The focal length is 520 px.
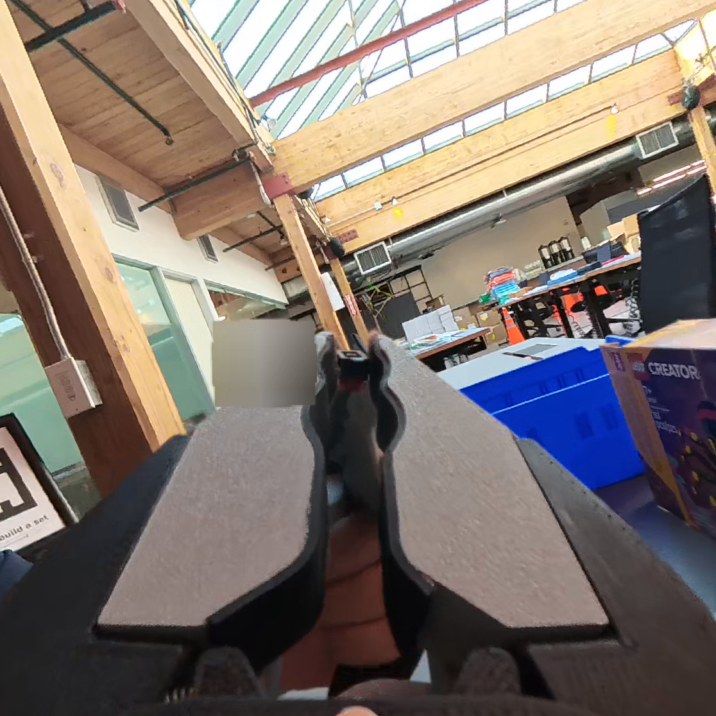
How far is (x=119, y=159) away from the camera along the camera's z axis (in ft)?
15.451

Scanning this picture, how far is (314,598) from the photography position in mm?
75

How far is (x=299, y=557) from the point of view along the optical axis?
0.070 metres

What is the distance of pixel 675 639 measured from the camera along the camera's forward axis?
61 millimetres

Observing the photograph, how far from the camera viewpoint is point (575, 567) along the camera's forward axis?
2.77 inches

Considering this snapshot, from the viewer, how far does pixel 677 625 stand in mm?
63

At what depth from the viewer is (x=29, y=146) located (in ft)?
3.739

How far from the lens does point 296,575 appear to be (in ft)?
0.225

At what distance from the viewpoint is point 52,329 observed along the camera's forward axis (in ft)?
3.629
